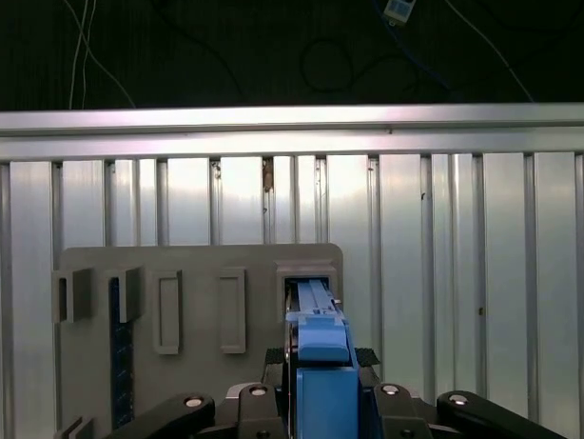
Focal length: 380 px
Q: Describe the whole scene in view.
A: A gripper at the bottom of the view is around a blue object next to a grey board with raised slots and brackets. The board rests on a ribbed silver metal surface. Beyond the metal edge is a dark area with several loose cables.
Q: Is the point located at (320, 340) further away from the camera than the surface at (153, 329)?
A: no
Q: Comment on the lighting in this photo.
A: Bright metal surface, dark background
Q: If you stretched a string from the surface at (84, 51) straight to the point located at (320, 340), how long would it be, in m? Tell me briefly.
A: 1.286 m
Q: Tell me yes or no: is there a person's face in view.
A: No, there is no person's face in view.
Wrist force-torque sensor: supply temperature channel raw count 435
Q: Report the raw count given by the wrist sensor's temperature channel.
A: The raw count is 435.
